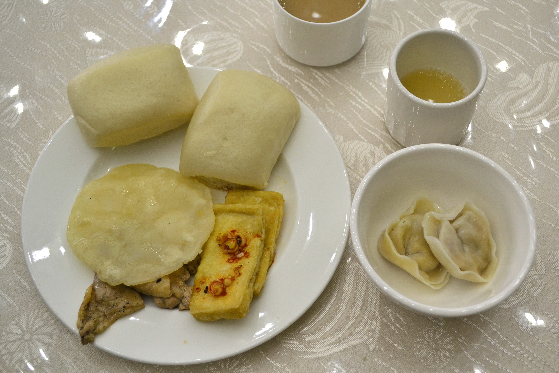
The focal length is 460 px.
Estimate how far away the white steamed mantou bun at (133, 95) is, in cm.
36.2
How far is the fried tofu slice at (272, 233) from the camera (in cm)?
36.1
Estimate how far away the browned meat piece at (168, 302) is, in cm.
33.9
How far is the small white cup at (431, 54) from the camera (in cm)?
35.3
